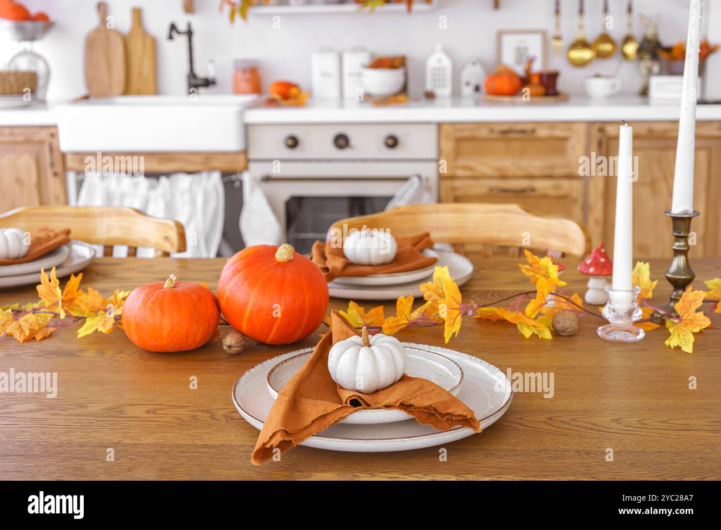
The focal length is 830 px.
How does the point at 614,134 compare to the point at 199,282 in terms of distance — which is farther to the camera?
the point at 614,134

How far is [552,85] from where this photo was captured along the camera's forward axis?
3.00 m

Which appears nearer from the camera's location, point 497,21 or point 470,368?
point 470,368

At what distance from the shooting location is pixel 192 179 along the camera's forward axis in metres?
2.89

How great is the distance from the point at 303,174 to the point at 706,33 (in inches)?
63.7

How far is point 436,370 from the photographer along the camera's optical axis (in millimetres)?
834

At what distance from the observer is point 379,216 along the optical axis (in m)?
1.70

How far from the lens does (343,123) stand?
2844mm

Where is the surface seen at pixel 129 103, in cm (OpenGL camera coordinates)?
(-94, 65, -336)

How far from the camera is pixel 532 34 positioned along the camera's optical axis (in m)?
3.27

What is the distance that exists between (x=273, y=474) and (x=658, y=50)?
2.85 m

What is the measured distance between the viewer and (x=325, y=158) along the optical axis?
2867 millimetres

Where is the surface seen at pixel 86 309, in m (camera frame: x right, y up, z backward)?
(-0.35, -0.06, -1.06)

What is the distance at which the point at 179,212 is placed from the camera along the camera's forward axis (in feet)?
9.52

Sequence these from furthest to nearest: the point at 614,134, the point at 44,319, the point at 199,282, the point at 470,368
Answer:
the point at 614,134, the point at 199,282, the point at 44,319, the point at 470,368

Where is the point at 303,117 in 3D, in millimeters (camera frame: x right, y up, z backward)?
(-194, 506, -2832)

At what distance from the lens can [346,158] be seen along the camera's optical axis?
2.86 m

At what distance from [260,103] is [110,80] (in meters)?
0.74

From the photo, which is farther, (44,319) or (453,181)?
(453,181)

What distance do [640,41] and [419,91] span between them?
0.88 meters

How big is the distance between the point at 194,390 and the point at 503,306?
0.47 meters

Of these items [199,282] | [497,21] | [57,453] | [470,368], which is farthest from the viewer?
[497,21]

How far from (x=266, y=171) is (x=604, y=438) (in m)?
2.29
